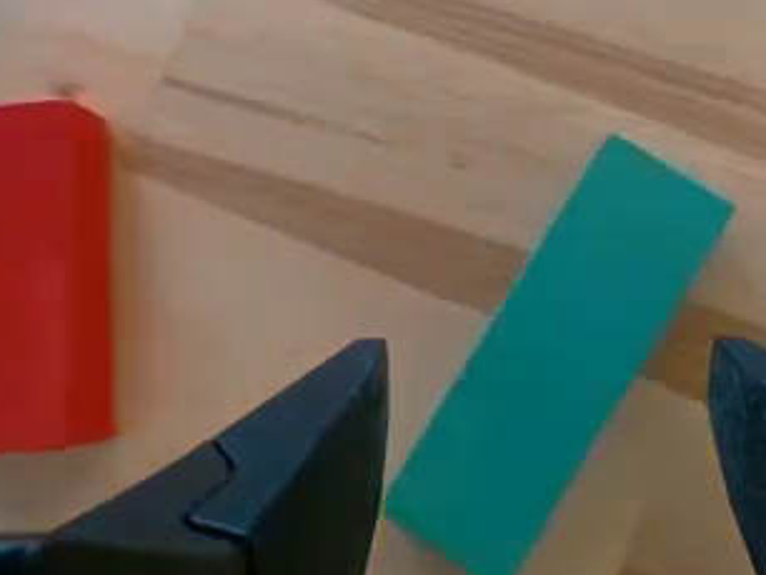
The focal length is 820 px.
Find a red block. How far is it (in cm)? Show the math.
Pixel: (11, 391)
Edge pixels: (10, 106), (10, 451)
Span in the image = 451 - 106 = 345 px
Real span ≈ 6.1 cm
Depth = focal length × real span / span in the image = 820 × 6.1 / 345 = 14.5 cm
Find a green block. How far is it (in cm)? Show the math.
Pixel: (634, 231)
Edge pixels: (441, 550), (672, 170)
Span in the image = √((672 - 441)² + (550 - 170)²) = 445 px
Real span ≈ 7.1 cm
Depth = focal length × real span / span in the image = 820 × 7.1 / 445 = 13.1 cm
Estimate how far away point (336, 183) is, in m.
0.155
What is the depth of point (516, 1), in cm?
15.8
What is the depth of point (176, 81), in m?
0.160
